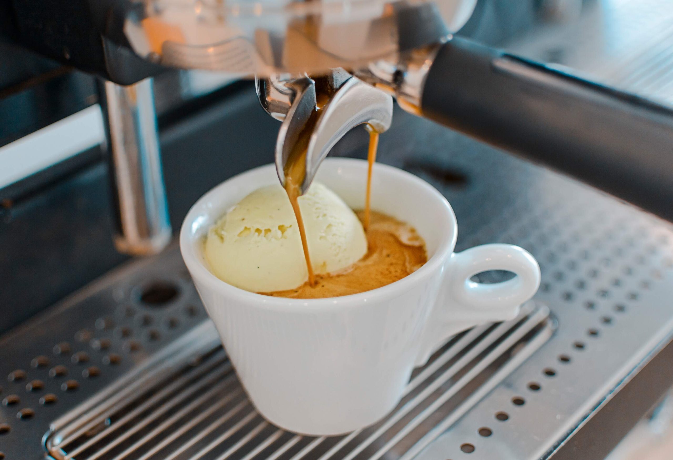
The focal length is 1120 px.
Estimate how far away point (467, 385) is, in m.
0.380
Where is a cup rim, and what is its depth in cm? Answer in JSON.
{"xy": [323, 302], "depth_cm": 32.5}
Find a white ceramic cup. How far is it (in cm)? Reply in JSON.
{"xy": [355, 328], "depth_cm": 33.4}
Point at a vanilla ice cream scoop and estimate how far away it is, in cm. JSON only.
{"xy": [279, 240], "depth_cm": 35.0}
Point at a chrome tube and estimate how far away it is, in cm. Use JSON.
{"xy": [135, 168], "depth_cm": 36.5}
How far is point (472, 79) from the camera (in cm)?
30.9
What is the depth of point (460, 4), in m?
0.286
